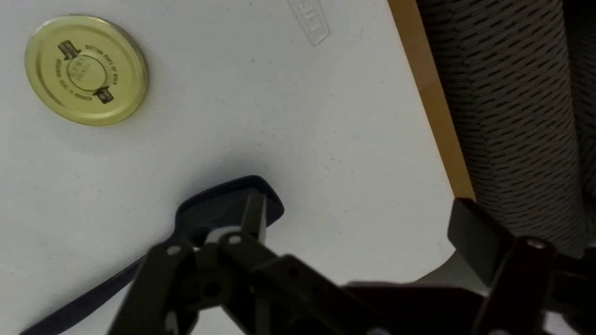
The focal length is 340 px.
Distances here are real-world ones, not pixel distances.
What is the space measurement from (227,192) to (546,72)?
1.183ft

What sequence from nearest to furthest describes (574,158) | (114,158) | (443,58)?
(114,158) → (443,58) → (574,158)

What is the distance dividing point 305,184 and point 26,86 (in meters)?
0.21

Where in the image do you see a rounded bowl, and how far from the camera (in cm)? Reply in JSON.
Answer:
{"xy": [209, 211], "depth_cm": 26.9}

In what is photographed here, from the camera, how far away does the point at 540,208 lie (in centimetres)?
45.6

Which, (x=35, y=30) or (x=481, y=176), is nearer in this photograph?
(x=35, y=30)

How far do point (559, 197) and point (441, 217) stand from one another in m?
0.23

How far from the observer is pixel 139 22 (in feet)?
0.71

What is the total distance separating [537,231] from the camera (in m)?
0.48

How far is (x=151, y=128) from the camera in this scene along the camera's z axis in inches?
9.76

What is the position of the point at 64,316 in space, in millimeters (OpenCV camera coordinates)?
(-198, 126, 290)

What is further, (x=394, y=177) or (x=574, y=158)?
(x=574, y=158)

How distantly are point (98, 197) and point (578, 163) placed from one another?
541 mm

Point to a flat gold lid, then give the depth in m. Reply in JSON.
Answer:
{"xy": [86, 70], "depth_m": 0.216}

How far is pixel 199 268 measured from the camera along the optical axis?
10.9 cm

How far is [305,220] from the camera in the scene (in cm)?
31.4

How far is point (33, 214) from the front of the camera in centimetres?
25.4

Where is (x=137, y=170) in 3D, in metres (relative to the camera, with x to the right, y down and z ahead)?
(-0.121, 0.001, 0.258)

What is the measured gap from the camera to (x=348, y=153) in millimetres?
295
